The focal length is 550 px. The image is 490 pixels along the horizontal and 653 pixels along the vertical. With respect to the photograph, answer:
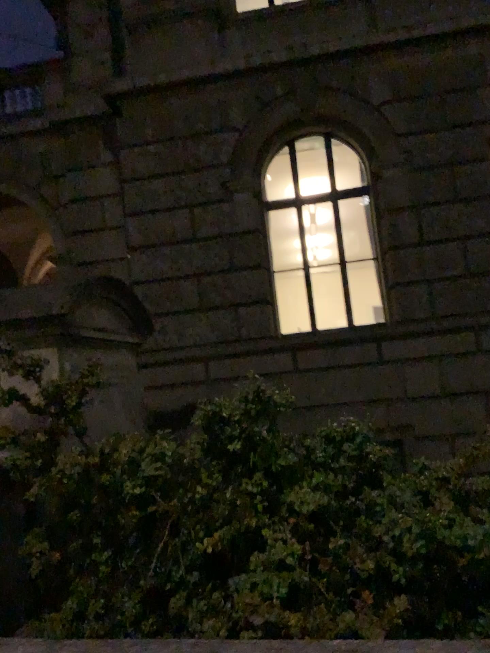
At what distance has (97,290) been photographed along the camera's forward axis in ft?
14.0

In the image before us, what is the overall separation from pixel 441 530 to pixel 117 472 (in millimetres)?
844

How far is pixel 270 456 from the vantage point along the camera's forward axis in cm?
162

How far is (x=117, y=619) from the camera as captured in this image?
1776 millimetres

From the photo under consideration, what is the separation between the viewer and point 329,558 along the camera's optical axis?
4.68 feet

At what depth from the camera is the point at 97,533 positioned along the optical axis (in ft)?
6.97

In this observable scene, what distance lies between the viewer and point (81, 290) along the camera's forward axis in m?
4.07

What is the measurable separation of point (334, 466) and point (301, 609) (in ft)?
1.74

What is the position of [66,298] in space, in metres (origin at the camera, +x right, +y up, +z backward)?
(-1.23, 0.15, -3.80)

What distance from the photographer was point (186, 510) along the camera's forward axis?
5.09 feet

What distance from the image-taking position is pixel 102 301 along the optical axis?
4328 mm

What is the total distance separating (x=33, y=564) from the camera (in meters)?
2.44

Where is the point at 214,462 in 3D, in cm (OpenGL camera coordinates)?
(-9, -43, -167)

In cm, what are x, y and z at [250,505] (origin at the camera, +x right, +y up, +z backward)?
(2, -53, -155)
